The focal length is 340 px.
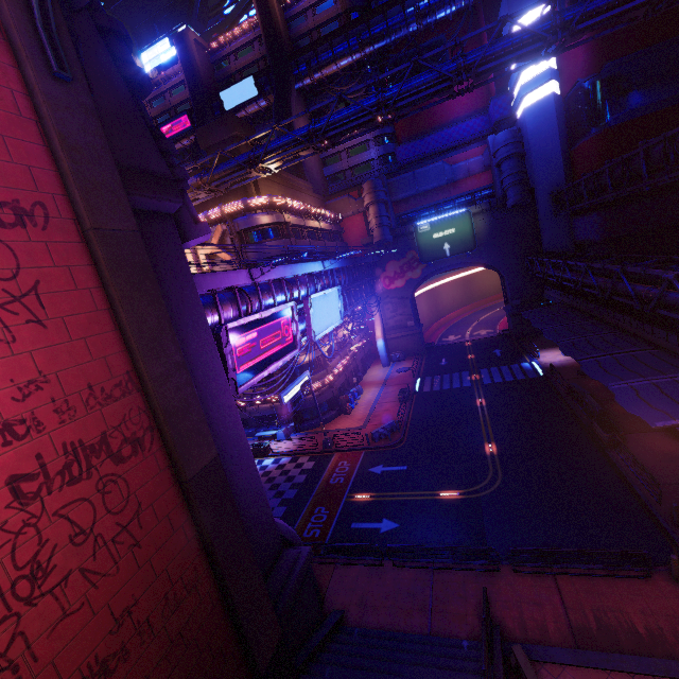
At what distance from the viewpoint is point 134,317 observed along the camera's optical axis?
7.90m

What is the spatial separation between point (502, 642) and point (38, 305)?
1747cm

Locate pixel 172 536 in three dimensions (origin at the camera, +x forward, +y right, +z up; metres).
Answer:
(8.12, -4.00, -4.71)

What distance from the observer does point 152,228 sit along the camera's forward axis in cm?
1037

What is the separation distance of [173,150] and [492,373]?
116ft

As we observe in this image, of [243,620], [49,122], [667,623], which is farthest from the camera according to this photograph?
[667,623]

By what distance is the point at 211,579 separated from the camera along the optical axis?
29.3 ft

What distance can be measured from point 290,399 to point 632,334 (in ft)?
78.3

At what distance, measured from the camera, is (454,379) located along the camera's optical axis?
38719mm

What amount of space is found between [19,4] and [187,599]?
13.4 m

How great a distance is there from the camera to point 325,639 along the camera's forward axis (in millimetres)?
13219

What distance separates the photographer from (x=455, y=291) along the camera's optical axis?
72750mm

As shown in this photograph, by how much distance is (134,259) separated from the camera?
8188 mm

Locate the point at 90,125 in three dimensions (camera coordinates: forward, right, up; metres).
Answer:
(7.78, -5.70, 4.90)

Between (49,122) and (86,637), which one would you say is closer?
(86,637)

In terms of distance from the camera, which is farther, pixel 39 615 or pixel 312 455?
pixel 312 455

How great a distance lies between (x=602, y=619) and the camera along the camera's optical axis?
485 inches

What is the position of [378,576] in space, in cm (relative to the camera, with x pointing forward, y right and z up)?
(1639, 187, -1145)

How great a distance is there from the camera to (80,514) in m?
6.43

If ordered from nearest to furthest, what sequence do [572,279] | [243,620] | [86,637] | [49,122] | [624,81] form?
1. [86,637]
2. [49,122]
3. [243,620]
4. [572,279]
5. [624,81]

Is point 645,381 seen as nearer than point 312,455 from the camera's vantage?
Yes

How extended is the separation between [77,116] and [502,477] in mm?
24874

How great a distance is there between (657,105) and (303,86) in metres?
43.9
